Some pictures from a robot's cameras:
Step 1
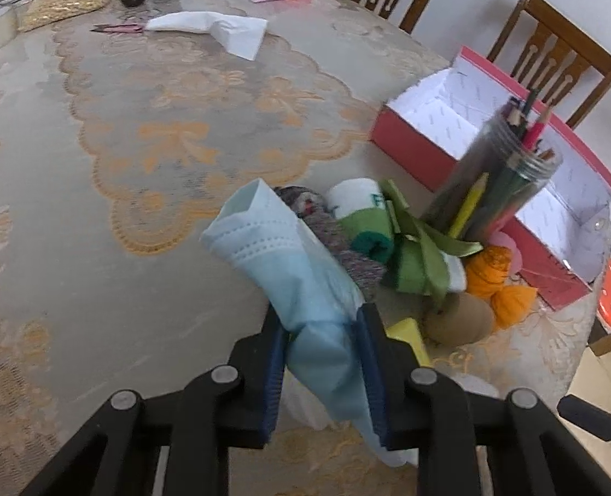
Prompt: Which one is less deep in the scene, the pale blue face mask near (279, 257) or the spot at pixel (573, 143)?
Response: The pale blue face mask near (279, 257)

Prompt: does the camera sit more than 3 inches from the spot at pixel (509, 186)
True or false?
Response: True

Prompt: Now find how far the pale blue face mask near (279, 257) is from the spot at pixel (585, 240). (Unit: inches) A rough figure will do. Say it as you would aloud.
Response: Sixteen inches

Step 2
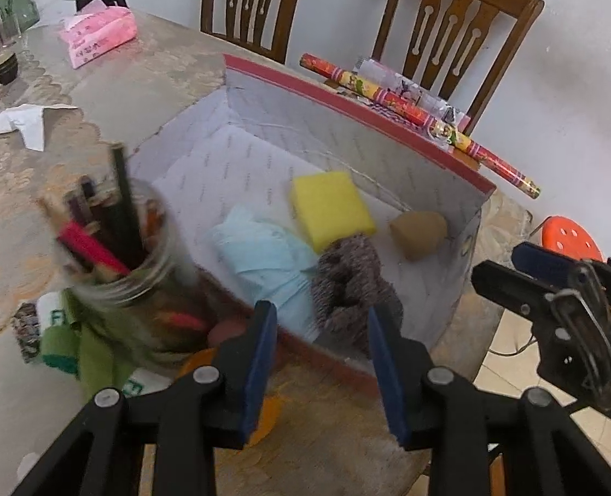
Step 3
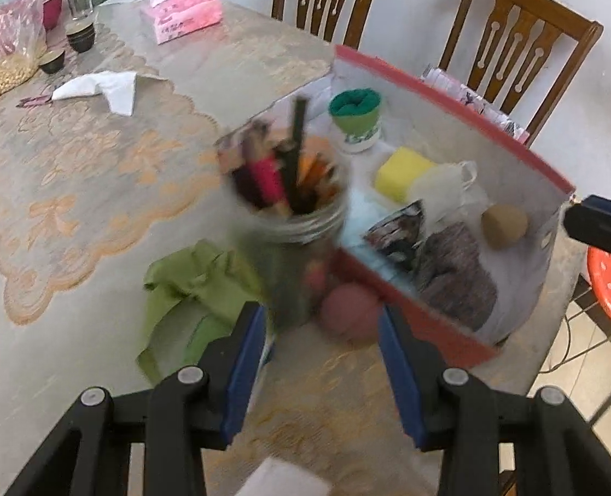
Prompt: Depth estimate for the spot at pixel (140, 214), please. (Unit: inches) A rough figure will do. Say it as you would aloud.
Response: Eleven inches

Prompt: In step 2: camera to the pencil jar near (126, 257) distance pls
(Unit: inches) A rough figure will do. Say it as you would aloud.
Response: Five inches

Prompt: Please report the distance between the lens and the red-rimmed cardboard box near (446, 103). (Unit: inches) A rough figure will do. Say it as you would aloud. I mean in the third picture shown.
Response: Ten inches

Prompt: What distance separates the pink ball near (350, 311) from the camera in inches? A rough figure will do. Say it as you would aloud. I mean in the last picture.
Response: Nine inches

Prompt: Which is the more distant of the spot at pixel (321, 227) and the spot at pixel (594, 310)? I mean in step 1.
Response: The spot at pixel (594, 310)

